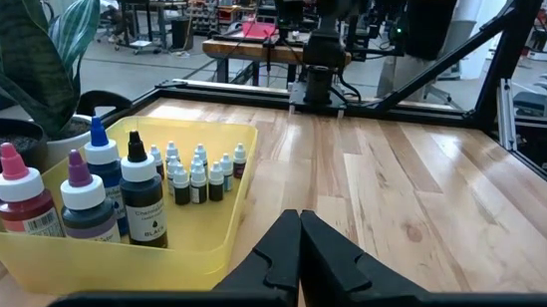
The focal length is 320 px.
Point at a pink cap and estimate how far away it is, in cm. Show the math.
Position in the image: (15, 168)
Edges: (0, 146), (19, 179)
Apparent span = √((19 - 0)² + (179 - 146)²) = 38 px
Real span ≈ 2.6 cm
Depth = focal length × real span / apparent span = 320 × 2.6 / 38 = 21.9 cm
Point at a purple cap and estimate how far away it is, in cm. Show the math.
Position in the image: (79, 171)
Edges: (80, 154), (80, 186)
Apparent span = 186 - 154 = 32 px
Real span ≈ 2.2 cm
Depth = focal length × real span / apparent span = 320 × 2.2 / 32 = 22.0 cm
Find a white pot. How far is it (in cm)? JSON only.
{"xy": [59, 148], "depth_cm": 34.2}
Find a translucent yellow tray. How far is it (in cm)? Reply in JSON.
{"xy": [57, 266], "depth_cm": 23.3}
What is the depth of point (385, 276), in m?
0.063
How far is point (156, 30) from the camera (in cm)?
430.9
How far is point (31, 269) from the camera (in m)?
0.237
